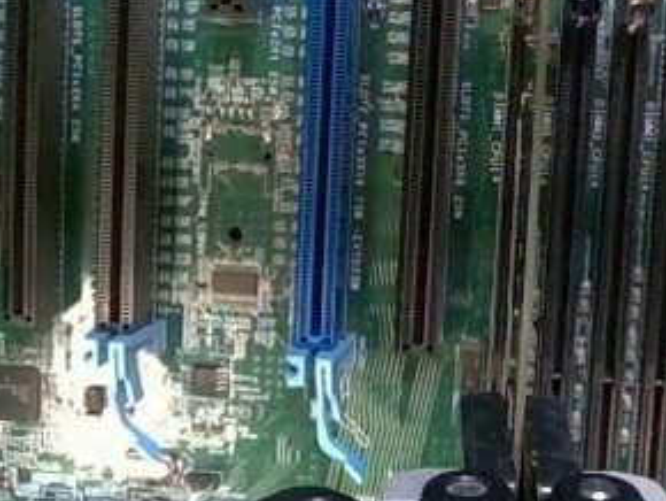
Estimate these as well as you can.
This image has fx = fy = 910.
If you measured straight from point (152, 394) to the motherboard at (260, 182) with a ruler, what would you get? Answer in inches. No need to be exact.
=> 2 inches
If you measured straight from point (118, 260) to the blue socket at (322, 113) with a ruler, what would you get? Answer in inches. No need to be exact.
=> 2 inches
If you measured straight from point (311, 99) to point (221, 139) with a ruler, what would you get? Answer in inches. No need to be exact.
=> 1 inch
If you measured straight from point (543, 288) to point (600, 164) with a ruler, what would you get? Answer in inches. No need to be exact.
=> 1 inch
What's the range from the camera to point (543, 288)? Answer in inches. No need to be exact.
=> 7 inches
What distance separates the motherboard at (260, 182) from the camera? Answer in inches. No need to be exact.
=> 7 inches
